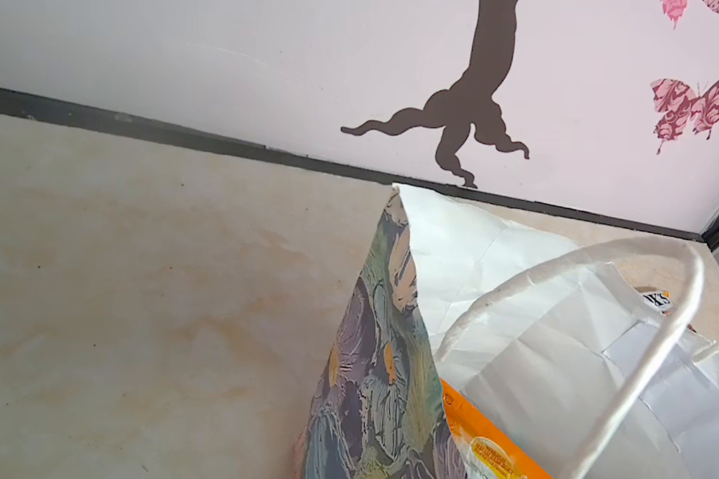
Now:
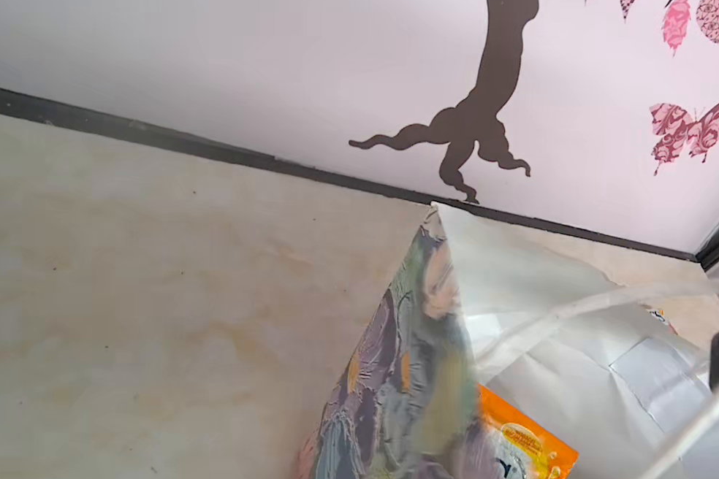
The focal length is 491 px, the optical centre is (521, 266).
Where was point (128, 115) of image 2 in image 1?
[112, 108]
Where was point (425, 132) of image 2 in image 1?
[419, 116]
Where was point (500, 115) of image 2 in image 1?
[496, 96]
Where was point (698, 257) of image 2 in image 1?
[704, 237]
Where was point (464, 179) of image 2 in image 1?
[461, 163]
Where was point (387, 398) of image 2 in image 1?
[372, 390]
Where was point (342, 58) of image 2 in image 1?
[329, 41]
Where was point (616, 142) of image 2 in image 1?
[617, 120]
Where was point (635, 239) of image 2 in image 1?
[638, 220]
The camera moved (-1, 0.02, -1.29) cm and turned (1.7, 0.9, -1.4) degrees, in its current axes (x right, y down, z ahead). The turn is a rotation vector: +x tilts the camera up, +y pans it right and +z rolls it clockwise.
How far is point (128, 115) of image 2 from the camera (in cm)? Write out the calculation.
Match in image 1: (112, 108)
Lens distortion: small, but non-square pixels can throw off triangulation
Estimated depth ≈ 46.8 cm
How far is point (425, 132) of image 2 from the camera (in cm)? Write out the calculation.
Match in image 1: (419, 116)
Lens distortion: small, but non-square pixels can throw off triangulation
Estimated depth ≈ 59.8 cm
